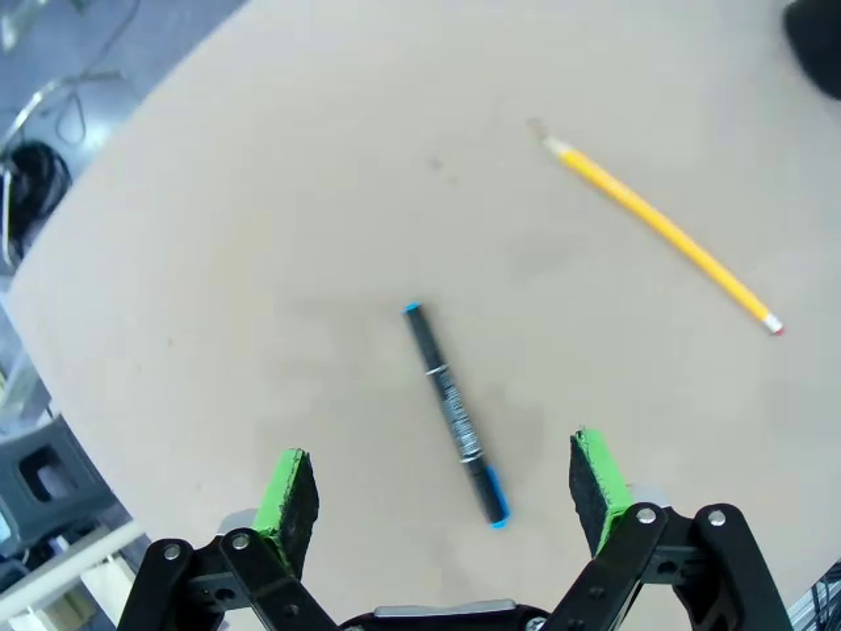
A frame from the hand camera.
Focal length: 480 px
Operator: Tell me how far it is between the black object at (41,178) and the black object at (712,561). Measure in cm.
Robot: 185.6 centimeters.
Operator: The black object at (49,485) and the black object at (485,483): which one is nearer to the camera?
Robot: The black object at (485,483).
